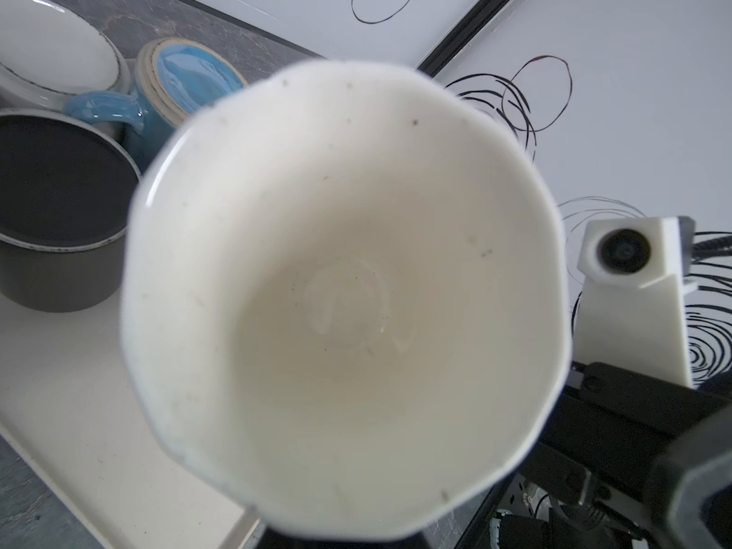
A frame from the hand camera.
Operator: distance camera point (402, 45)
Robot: 25.4 in
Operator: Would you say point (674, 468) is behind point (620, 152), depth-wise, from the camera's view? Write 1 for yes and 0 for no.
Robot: 0
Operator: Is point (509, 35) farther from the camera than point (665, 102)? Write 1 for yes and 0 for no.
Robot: 1
